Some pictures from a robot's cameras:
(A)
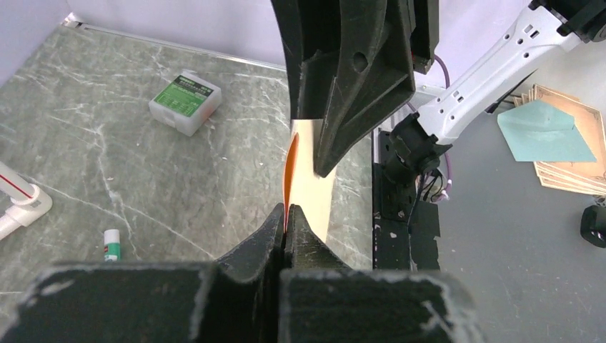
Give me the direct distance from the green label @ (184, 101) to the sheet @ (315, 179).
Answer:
17.7 inches
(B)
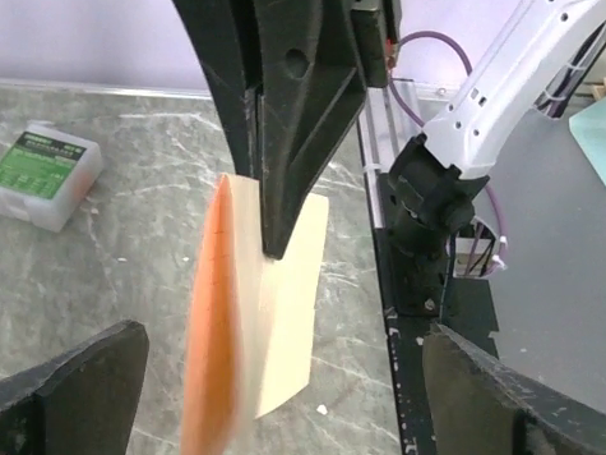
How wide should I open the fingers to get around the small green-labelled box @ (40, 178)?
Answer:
Maybe 3.8 inches.
